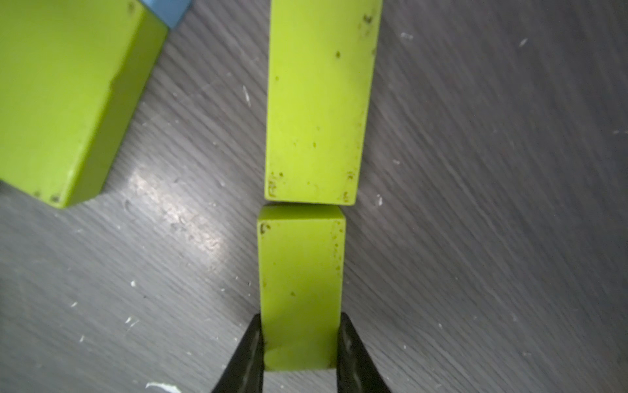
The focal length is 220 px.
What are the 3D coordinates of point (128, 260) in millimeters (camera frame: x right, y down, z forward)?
(-69, 23, 86)

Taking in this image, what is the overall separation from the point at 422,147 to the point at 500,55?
3.8 centimetres

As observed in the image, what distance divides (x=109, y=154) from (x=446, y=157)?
0.119 m

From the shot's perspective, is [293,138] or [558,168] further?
[558,168]

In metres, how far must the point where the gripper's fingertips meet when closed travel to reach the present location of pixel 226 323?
0.034

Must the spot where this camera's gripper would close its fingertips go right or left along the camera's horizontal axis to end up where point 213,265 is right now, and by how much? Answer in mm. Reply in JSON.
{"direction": "left", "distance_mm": 37}

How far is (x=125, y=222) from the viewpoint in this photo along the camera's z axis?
0.270ft

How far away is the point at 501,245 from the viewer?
9.4 cm

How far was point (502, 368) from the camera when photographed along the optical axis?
11.1cm

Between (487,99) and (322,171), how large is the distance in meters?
0.068

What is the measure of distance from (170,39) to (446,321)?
151 millimetres

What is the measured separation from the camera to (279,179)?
2.62 inches

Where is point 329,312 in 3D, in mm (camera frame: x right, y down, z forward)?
(9, 38, 78)

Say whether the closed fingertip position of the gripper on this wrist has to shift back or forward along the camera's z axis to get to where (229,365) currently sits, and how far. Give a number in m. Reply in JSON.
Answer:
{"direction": "back", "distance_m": 0.029}

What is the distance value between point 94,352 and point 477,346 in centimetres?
17.6

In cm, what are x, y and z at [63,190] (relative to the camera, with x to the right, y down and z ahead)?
(-7.1, -0.2, 6.4)

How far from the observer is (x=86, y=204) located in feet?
0.262

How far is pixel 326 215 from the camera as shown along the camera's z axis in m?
0.072

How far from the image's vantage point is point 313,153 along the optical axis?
0.213 feet

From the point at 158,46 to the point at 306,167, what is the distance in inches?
2.24

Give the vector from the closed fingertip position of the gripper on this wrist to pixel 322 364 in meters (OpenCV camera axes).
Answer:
(0.006, 0.009, -0.011)

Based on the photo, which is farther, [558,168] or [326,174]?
[558,168]

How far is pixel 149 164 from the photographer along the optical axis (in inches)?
3.06

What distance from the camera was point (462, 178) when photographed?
0.282ft
